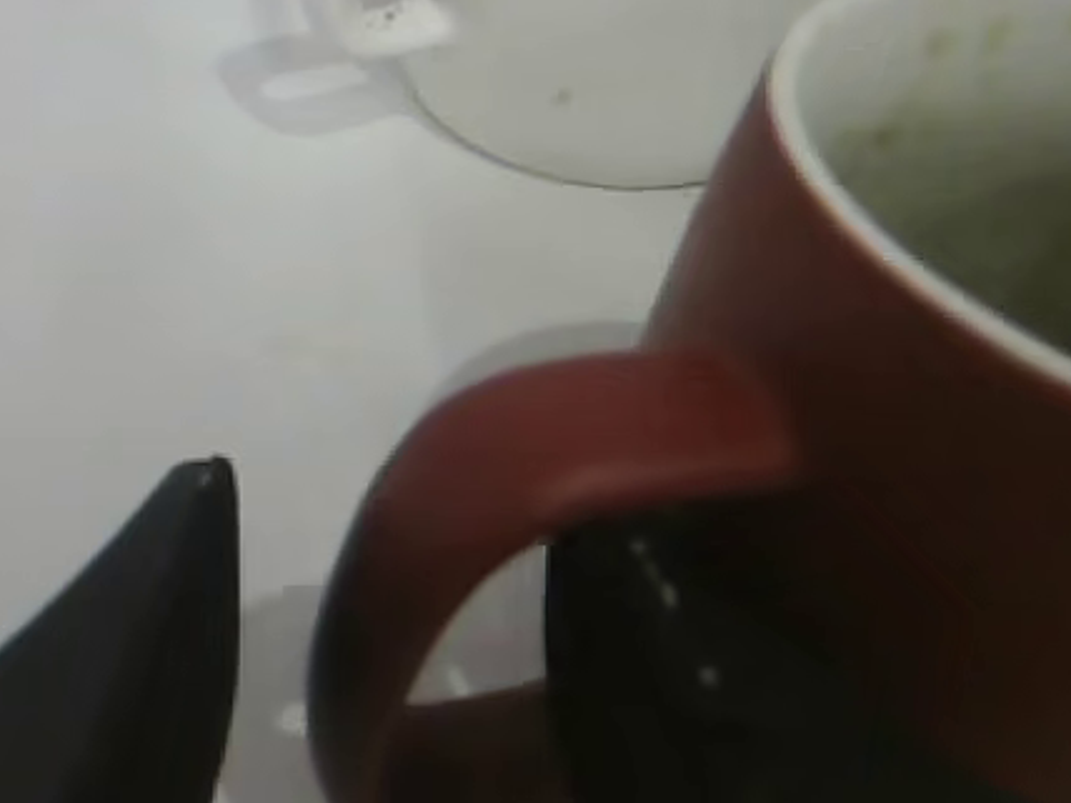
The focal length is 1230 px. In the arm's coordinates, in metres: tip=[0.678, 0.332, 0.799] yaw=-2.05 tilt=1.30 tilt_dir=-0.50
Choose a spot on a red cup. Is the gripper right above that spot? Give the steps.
Red cup: pixel (962, 491)
Going straight down, the gripper lands at: (391, 586)
Offset right in the picture ≈ 0.035 m
Offset up in the picture ≈ -0.019 m (measured in the arm's xy plane; from this camera angle, the point appears above the landing spot)
Picture right, in the arm's axes = (cos(yaw), sin(yaw)) = (cos(-2.05), sin(-2.05)) = (-0.461, -0.887)
Picture up, in the arm's axes = (-sin(yaw), cos(yaw)) = (0.887, -0.461)
Move = offset right · picture right + offset up · picture up = 0.035 · (-0.461, -0.887) + (-0.019) · (0.887, -0.461) = (-0.033, -0.022) m
Goal = tip + move = (0.678, 0.332) + (-0.033, -0.022) = (0.645, 0.310) m
Distance to move = √((-0.033)² + (-0.022)²) = 0.040 m
Lined up (within 0.02 m)? 0.040 ≥ 0.02, so no
